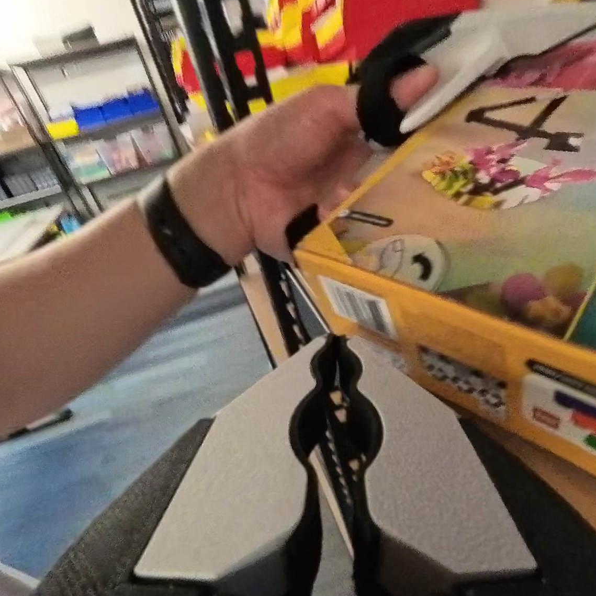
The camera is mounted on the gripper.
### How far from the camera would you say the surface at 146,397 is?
~2.38 m

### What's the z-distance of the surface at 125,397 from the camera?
~2.44 m

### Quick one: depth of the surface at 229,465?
~0.08 m

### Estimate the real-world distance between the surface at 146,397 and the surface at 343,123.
~2.41 m

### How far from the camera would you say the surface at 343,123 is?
~0.23 m

